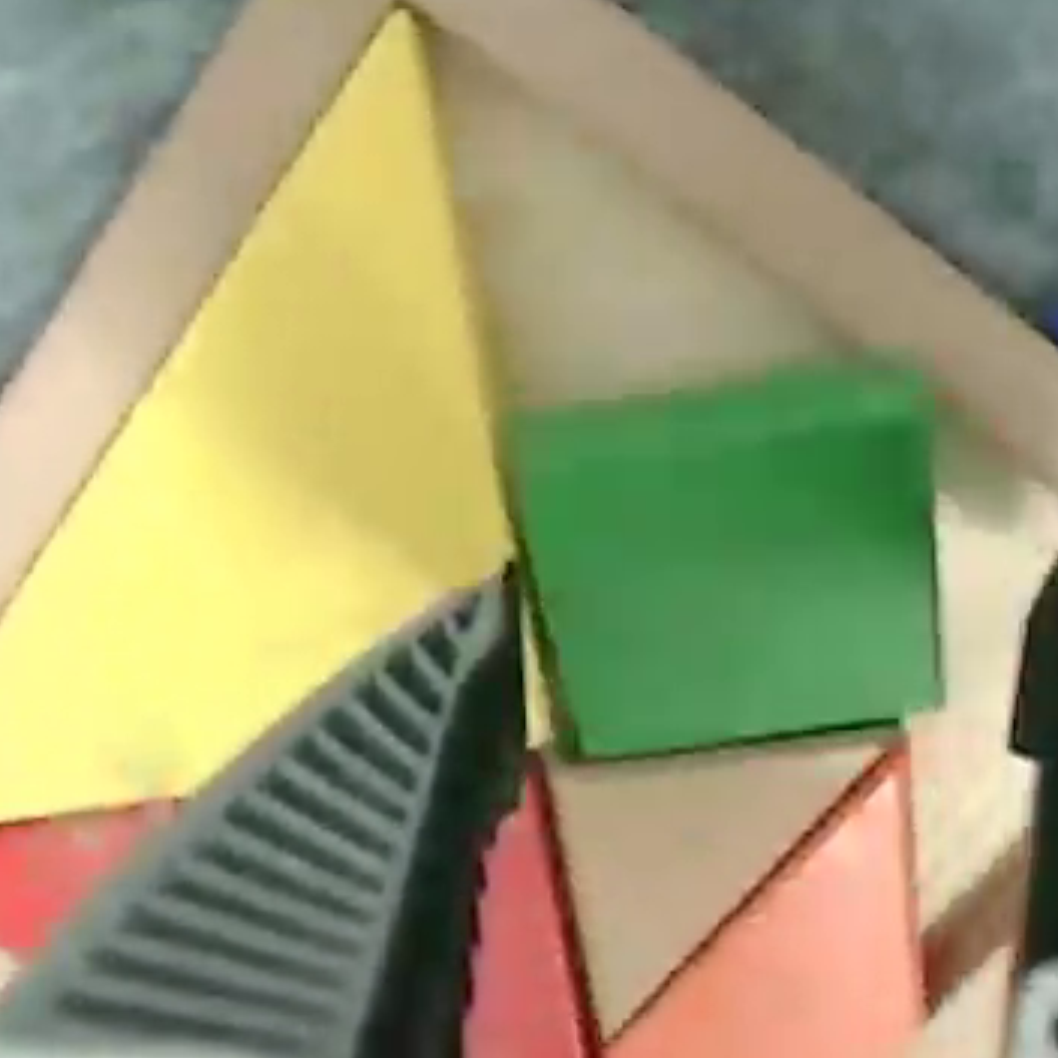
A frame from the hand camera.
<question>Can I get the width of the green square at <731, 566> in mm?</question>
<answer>About 35 mm</answer>
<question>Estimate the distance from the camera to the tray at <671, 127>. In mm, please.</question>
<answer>About 103 mm</answer>
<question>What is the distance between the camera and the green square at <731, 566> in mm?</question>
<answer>About 117 mm</answer>
